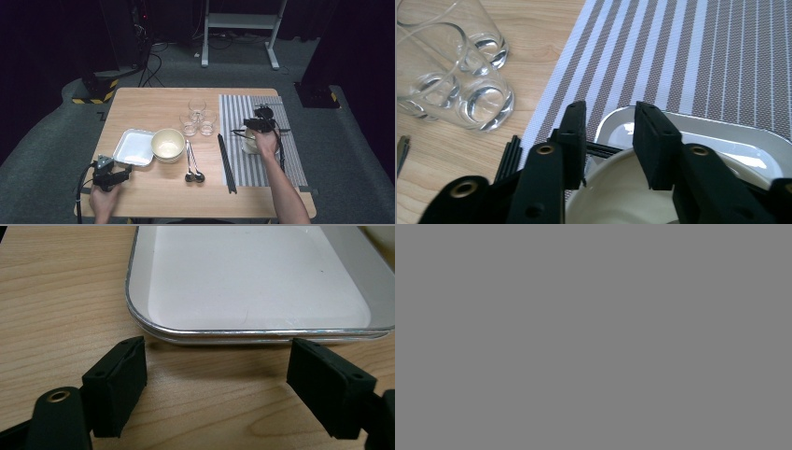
In the comparison between the surface at 732,80 and the surface at 522,49, the closer to the camera is the surface at 732,80.
The surface at 504,49 and the surface at 522,49 sit about 2.1cm from each other.
The camera's distance to the surface at 703,134 comes out to 17.0cm.
The z-distance from the camera to the surface at 504,49 is 25.2cm.
Along the camera's viewing axis, the surface at 612,65 is 22.0cm out.
Relative to the camera, the surface at 715,164 sits at a depth of 6.3cm.
Measured from the camera, the surface at 433,89 is 13.6cm away.
